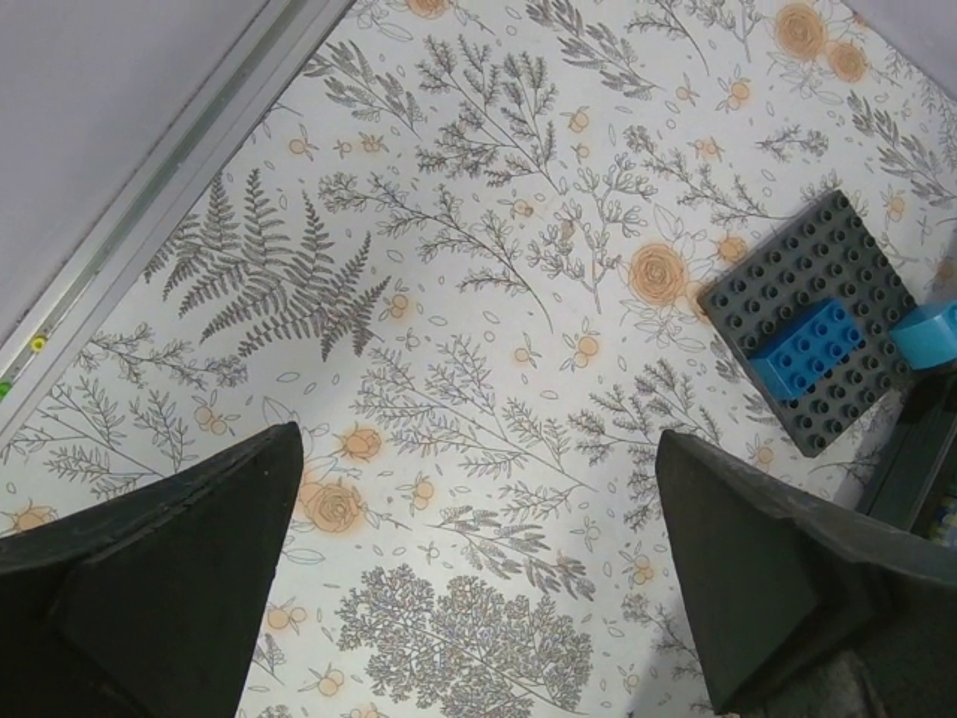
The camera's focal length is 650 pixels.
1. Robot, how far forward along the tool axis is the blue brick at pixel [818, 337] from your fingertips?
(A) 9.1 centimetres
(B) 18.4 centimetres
B
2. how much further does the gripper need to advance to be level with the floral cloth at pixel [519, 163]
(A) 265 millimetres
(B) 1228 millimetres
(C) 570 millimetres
A
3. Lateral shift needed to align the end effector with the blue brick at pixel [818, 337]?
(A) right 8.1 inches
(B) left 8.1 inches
A
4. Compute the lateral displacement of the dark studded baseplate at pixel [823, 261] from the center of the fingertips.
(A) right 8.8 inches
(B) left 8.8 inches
A
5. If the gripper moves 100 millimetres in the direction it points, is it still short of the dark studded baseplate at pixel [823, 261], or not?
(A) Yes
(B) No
A
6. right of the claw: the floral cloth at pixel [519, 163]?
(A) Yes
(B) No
A
